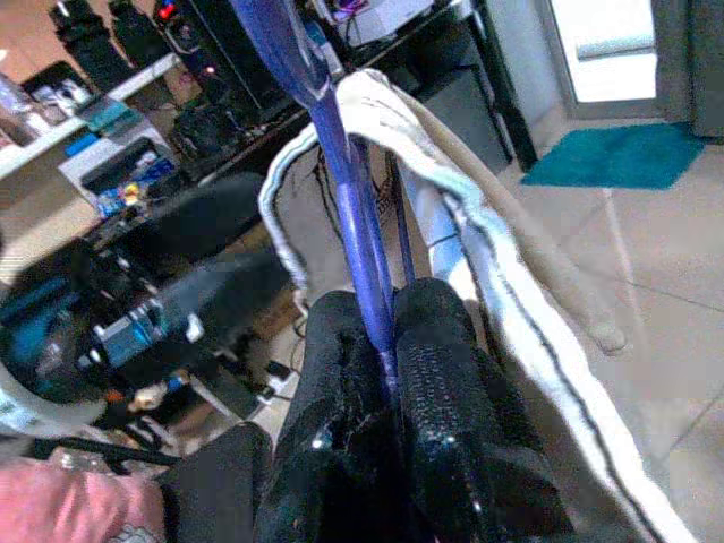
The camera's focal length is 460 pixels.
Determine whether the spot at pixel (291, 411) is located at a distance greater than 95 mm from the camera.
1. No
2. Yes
1
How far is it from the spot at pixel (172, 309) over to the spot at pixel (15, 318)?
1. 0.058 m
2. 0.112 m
1
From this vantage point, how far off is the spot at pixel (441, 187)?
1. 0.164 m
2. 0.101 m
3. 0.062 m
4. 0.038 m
2
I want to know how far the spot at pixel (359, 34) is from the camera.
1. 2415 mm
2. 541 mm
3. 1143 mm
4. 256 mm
3
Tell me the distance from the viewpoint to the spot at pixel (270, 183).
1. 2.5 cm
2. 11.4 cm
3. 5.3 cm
2
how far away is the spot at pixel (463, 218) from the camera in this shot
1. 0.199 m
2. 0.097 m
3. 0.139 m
2
